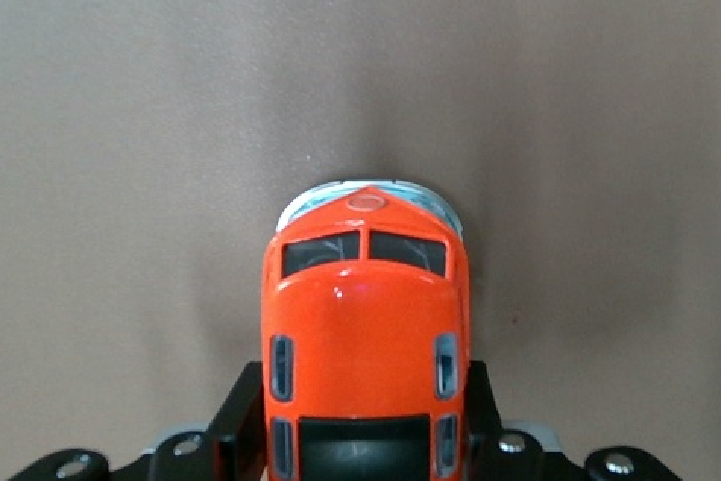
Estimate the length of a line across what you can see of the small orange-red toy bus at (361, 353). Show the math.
True span ≈ 4.4 cm
Edges: (263, 353), (469, 353)
Span in pixels = 469 - 263 = 206 px
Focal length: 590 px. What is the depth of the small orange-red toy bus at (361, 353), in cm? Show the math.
Depth = focal length * true span / span in pixels = 590 * 4.4 / 206 = 12.6 cm
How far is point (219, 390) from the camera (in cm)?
17.7
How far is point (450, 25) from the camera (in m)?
0.166
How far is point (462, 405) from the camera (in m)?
0.125
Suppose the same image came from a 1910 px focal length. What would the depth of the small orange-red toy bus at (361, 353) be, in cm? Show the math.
Depth = focal length * true span / span in pixels = 1910 * 4.4 / 206 = 40.8 cm
